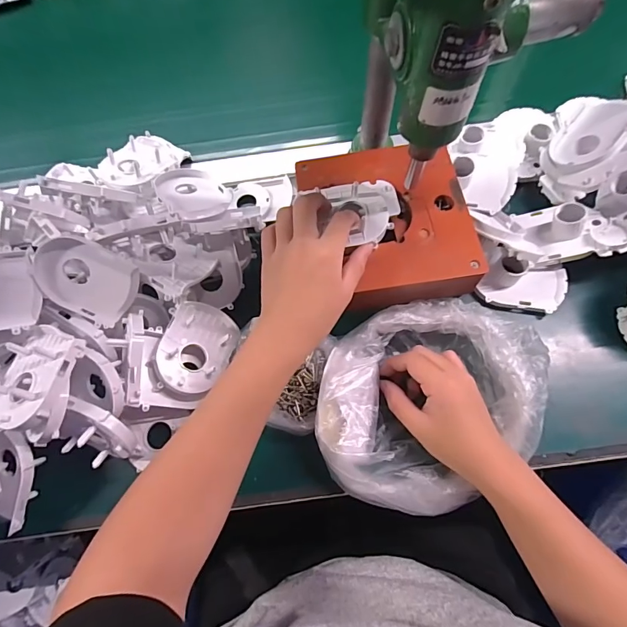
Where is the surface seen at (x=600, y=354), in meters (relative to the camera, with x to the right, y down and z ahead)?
(0.270, 0.038, 0.392)

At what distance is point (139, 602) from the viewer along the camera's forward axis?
9.38 inches

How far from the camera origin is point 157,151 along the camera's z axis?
0.452m

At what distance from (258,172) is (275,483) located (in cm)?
33.7

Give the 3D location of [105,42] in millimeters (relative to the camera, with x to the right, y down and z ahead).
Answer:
(-466, -607, 888)

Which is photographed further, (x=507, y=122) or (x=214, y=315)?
(x=507, y=122)

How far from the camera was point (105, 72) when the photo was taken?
2.994 feet

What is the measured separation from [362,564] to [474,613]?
0.377ft

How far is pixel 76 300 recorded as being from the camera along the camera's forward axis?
0.355 m

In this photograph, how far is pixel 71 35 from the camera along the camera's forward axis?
83.9 centimetres

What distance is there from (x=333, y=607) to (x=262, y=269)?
286mm

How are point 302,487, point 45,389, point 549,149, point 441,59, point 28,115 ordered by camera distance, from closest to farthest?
point 441,59, point 45,389, point 302,487, point 549,149, point 28,115

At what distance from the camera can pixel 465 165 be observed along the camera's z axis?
42.4 centimetres

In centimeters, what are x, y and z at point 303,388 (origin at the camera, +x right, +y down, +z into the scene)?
(-1.0, 6.9, 37.3)

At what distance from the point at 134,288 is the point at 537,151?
1.455 ft

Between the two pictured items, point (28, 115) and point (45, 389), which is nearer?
point (45, 389)

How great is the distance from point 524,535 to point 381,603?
12.3 centimetres

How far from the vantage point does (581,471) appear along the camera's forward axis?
54.5 cm

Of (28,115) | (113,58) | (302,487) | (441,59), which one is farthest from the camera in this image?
(113,58)

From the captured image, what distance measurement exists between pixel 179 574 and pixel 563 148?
523 mm

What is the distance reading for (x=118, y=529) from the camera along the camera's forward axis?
26.9 cm

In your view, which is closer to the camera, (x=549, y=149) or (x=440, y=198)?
(x=440, y=198)

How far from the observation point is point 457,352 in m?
0.392
